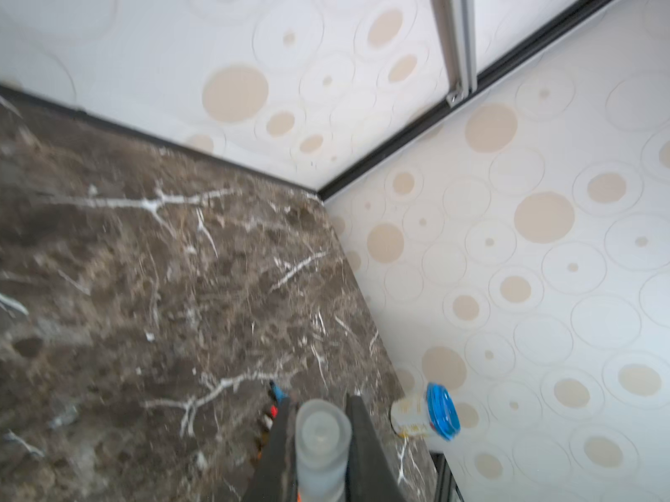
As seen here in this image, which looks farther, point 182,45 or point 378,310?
point 378,310

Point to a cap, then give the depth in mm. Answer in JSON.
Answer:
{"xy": [322, 435], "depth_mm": 73}

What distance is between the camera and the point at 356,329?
63.4 centimetres

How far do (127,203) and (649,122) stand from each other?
2.910 ft

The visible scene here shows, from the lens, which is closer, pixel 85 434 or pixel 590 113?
pixel 85 434

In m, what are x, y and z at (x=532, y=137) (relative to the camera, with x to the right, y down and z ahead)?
(0.434, -0.233, 0.644)

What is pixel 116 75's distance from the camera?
12.67 inches

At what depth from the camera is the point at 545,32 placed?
0.62 meters

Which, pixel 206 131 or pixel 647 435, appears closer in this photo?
pixel 206 131

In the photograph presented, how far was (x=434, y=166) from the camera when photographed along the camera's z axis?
0.73 metres

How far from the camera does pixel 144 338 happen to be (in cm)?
26.4

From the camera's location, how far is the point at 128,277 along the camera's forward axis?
27.5 centimetres

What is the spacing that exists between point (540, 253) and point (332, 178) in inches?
21.07

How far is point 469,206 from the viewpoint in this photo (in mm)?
702

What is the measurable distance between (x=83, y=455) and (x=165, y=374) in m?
0.08

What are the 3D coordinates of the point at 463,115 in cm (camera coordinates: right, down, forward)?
(31.2, -30.8, 70.3)

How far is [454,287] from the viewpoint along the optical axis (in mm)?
719

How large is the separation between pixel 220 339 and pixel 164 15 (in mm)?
346
